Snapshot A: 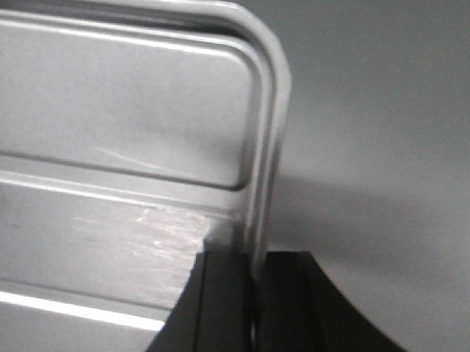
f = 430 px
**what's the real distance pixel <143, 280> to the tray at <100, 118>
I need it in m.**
0.050m

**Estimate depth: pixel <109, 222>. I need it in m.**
0.127m

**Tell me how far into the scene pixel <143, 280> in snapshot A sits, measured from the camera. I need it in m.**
0.132m

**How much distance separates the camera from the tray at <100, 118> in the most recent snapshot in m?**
0.120m

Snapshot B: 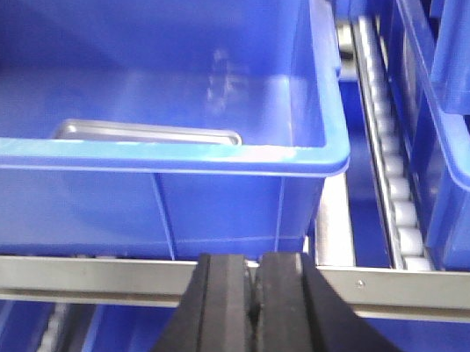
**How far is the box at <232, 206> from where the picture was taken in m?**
0.371m

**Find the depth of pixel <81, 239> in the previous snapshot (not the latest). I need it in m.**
0.130m

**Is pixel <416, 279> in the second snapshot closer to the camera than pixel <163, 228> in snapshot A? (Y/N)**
N

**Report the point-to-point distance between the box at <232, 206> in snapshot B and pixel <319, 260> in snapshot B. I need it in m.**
0.112m

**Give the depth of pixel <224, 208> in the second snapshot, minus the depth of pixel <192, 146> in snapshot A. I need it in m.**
0.256m

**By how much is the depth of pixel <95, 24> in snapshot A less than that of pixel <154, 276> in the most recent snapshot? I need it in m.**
0.337m

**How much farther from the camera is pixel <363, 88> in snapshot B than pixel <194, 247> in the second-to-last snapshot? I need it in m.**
0.544m

